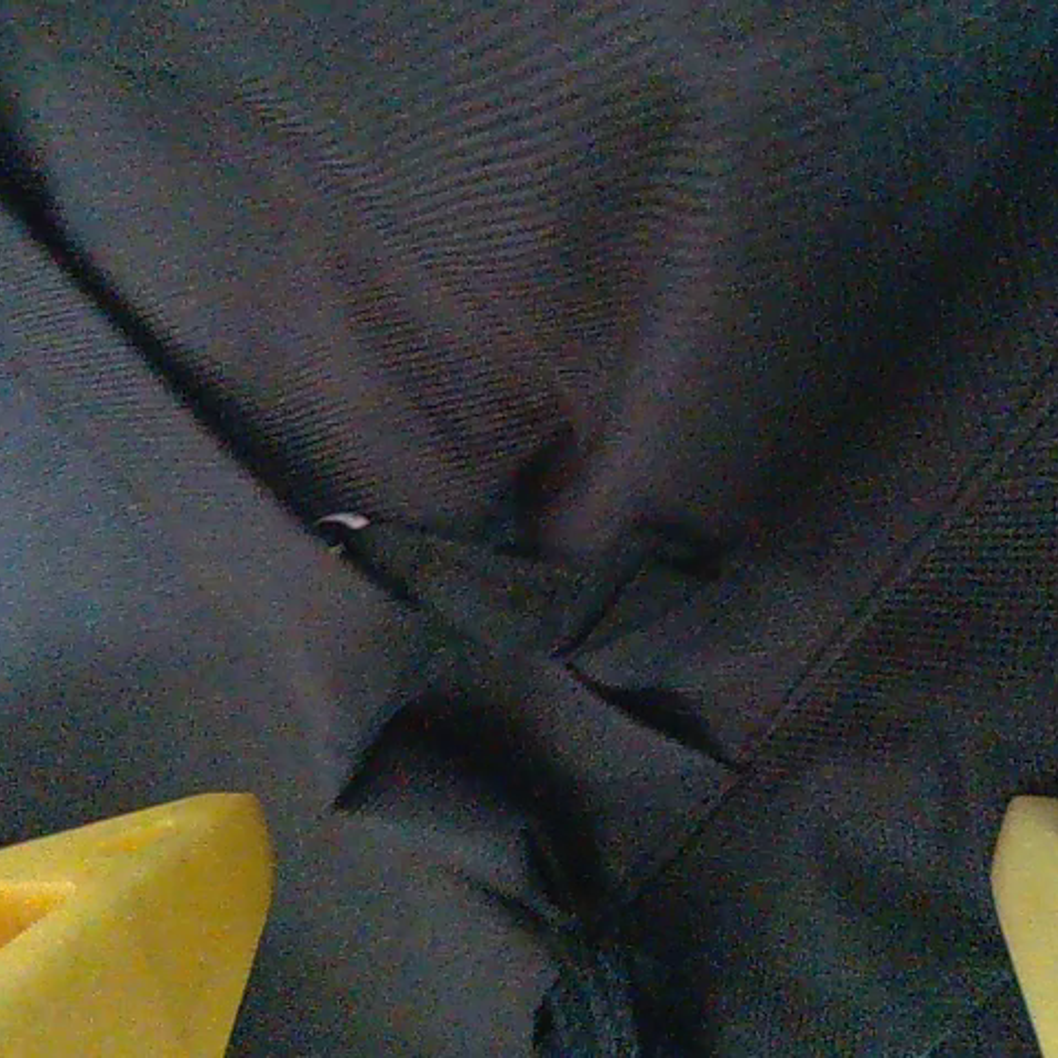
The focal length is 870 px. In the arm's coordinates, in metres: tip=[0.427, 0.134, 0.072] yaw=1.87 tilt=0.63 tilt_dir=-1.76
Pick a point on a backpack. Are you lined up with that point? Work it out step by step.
Backpack: pixel (587, 642)
Where the gripper would land if lowered straight down: (699, 789)
Gap right in the picture ≈ -0.010 m
Gap up in the picture ≈ 0.019 m
Picture right, in the arm's axes = (cos(yaw), sin(yaw)) = (cos(1.87), sin(1.87)) = (-0.295, 0.956)
Picture up, in the arm's axes = (-sin(yaw), cos(yaw)) = (-0.956, -0.295)
Move = gap right * picture right + gap up * picture up = -0.010 * (-0.295, 0.956) + 0.019 * (-0.956, -0.295) = (-0.015, -0.015) m
Target = tip + move = (0.427, 0.134) + (-0.015, -0.015) = (0.412, 0.119) m
Length of the move = sqrt((-0.015)^2 + (-0.015)^2) = 0.021 m
Lined up (within 0.02 m)? 0.021 >= 0.02, so no
